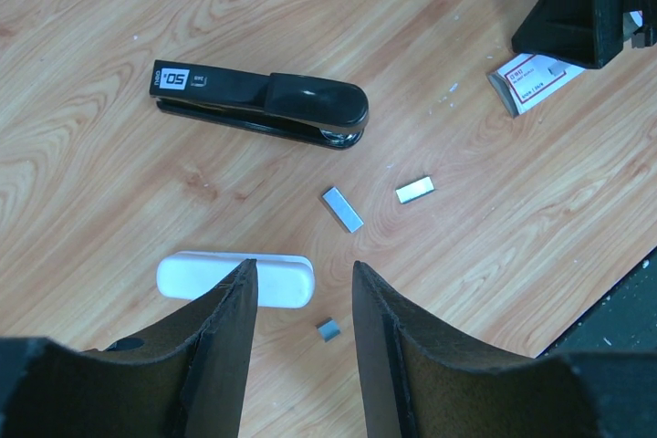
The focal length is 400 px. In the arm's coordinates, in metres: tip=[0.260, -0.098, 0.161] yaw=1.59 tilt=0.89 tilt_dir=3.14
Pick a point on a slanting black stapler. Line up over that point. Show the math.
Slanting black stapler: at (301, 109)
Where the gripper would land: (297, 244)
Offset right in the image ≈ 0.001 m
Offset up in the image ≈ 0.086 m
Image right, in the arm's axes = (cos(yaw), sin(yaw)) = (cos(1.59), sin(1.59)) = (-0.019, 1.000)
Image up, in the arm's axes = (-sin(yaw), cos(yaw)) = (-1.000, -0.019)
Move = offset right · image right + offset up · image up = 0.001 · (-0.019, 1.000) + 0.086 · (-1.000, -0.019) = (-0.086, -0.001) m
Goal = tip + move = (0.260, -0.098) + (-0.086, -0.001) = (0.174, -0.099) m
Distance to move = √((-0.086)² + (-0.001)²) = 0.086 m
Lined up before moving (within 0.02 m)? 0.086 ≥ 0.02, so no
